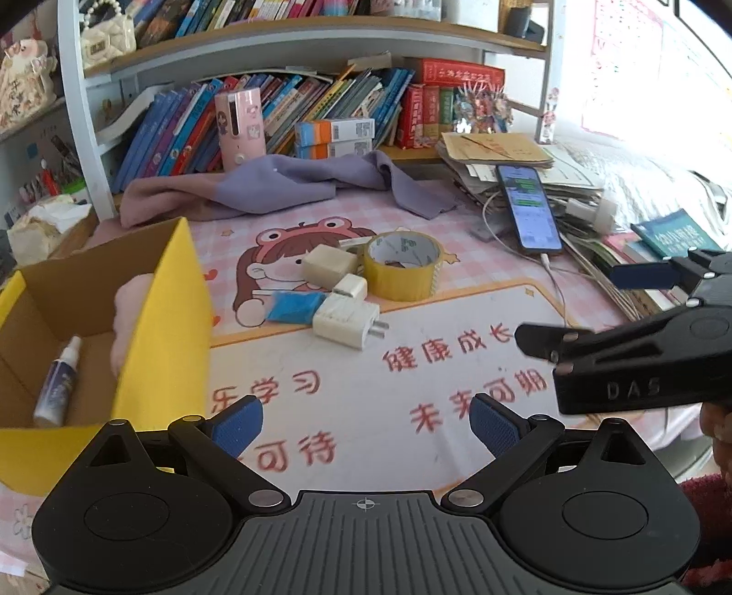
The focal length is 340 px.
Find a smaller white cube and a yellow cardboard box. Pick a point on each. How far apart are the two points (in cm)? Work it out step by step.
Smaller white cube: pixel (350, 287), depth ≈ 34.5 cm
Yellow cardboard box: pixel (174, 321), depth ≈ 22.7 cm
Gap in the image plane ≈ 13.1 cm
Depth gap = 34.5 - 22.7 = 11.8 cm
Straight-line distance = √(gap in the image plane² + depth gap²) = √(13.1² + 11.8²) = 17.6 cm
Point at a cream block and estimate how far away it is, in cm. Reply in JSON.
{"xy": [327, 266], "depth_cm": 36.9}
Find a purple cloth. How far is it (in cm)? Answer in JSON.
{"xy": [275, 183], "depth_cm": 50.2}
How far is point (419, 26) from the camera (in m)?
0.444
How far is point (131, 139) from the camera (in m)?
0.526
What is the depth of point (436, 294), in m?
0.381
